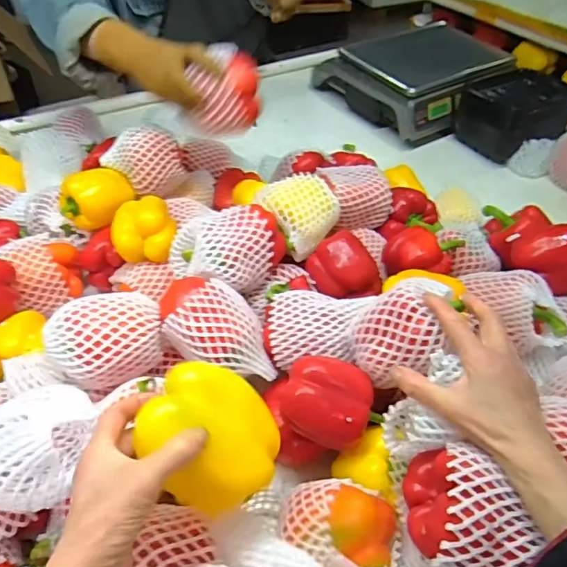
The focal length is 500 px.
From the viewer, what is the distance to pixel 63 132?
848 mm

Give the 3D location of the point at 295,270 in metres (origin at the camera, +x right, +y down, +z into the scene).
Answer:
(0.015, -0.016, 0.620)

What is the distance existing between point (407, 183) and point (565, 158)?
1.081 ft

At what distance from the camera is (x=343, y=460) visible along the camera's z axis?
0.497 m

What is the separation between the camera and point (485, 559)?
1.152 feet

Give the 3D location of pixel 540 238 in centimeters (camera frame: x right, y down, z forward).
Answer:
(30.5, -5.3, 59.4)

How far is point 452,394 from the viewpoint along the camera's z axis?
1.288 feet

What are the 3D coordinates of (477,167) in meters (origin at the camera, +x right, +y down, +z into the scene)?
(0.365, -0.217, 0.942)

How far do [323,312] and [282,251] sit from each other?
0.398ft

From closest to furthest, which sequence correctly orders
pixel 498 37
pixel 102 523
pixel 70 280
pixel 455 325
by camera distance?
pixel 102 523 < pixel 455 325 < pixel 70 280 < pixel 498 37

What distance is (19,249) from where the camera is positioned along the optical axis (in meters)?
0.634

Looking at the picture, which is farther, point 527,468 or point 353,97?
point 353,97

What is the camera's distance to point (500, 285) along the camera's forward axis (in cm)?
53.6

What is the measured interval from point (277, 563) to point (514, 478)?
0.610 feet

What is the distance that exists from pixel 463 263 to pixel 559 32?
28.56 inches

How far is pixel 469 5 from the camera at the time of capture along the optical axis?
3.770 feet

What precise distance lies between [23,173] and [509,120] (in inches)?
32.63

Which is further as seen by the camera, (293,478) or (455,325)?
(293,478)

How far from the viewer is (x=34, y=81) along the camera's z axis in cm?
218.6

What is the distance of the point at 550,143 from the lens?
902mm

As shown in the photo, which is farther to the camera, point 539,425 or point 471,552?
point 539,425

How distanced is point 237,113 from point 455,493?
0.496 m

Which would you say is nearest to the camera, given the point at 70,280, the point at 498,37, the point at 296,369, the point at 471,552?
the point at 471,552
